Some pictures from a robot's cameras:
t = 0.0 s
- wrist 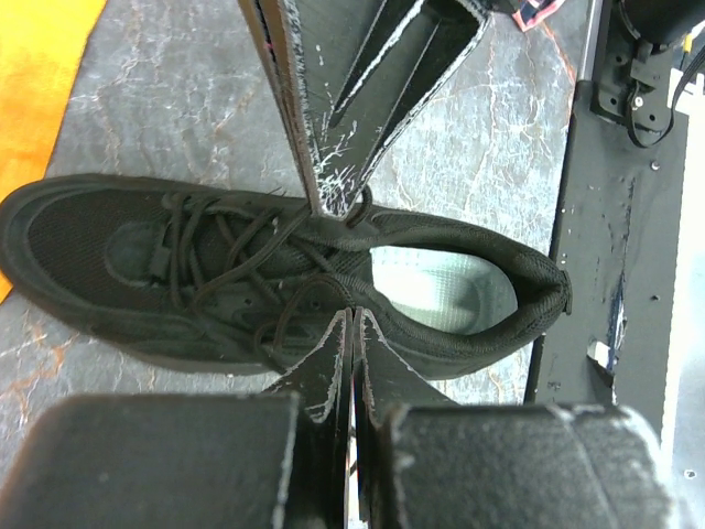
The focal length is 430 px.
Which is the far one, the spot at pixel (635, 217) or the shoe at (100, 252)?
The spot at pixel (635, 217)
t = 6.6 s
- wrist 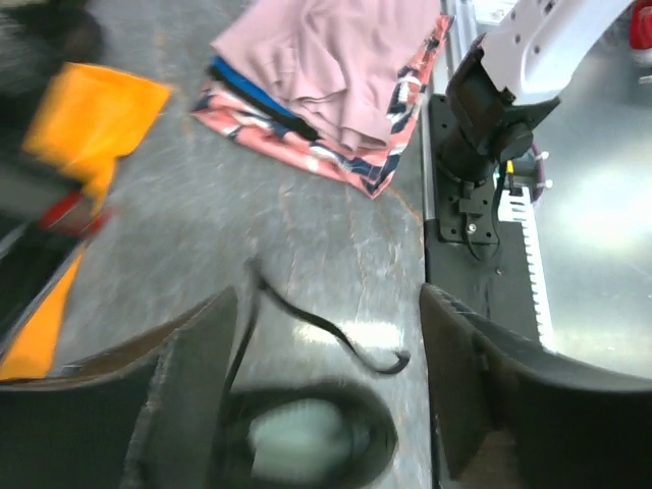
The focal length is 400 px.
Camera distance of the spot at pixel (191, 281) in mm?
Approximately 385mm
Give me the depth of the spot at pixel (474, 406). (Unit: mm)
Approximately 85mm
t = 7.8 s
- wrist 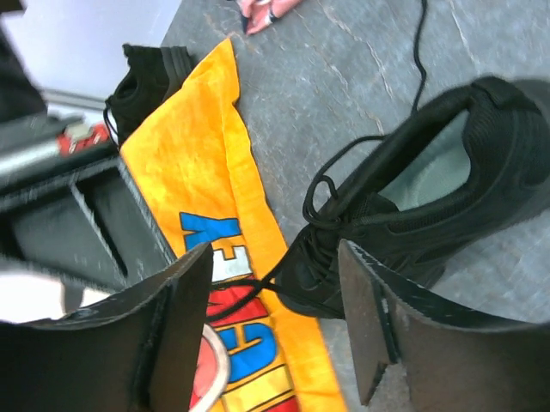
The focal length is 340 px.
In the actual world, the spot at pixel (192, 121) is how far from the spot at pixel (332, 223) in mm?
Approximately 335mm
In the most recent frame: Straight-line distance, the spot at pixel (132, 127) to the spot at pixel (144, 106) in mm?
Approximately 51mm
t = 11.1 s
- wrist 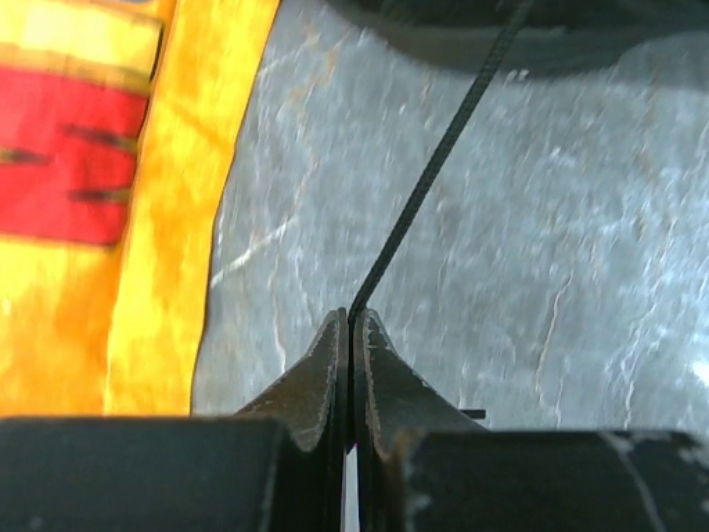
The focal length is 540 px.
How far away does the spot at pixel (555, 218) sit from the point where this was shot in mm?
Approximately 220mm
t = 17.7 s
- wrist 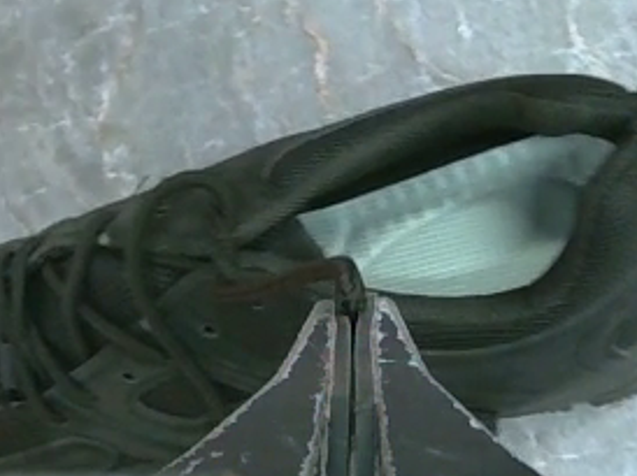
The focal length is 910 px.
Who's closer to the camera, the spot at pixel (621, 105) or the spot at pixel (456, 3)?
The spot at pixel (621, 105)
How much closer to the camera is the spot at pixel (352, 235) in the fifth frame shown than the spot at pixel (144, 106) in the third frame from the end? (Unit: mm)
270mm
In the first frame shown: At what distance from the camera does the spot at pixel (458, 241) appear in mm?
Approximately 213mm
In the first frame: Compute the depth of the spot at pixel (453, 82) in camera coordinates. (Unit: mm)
Approximately 326mm
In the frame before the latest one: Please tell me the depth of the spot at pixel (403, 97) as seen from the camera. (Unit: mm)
Approximately 244mm
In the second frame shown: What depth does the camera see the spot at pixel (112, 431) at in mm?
Approximately 60mm
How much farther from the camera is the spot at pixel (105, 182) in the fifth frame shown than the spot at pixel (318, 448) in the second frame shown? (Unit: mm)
50mm
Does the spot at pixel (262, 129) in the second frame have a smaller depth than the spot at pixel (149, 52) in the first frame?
No
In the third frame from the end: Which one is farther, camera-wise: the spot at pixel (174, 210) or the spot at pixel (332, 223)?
The spot at pixel (174, 210)
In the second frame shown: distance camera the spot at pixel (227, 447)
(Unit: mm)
Approximately 242mm
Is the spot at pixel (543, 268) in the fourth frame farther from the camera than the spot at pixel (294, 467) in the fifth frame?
Yes
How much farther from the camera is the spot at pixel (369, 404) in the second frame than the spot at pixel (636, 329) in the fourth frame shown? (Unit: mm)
52mm
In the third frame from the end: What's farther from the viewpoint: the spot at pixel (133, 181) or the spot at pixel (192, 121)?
The spot at pixel (192, 121)
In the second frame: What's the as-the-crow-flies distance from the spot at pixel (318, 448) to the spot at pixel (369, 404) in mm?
Approximately 67mm
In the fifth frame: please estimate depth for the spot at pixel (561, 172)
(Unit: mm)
Approximately 252mm
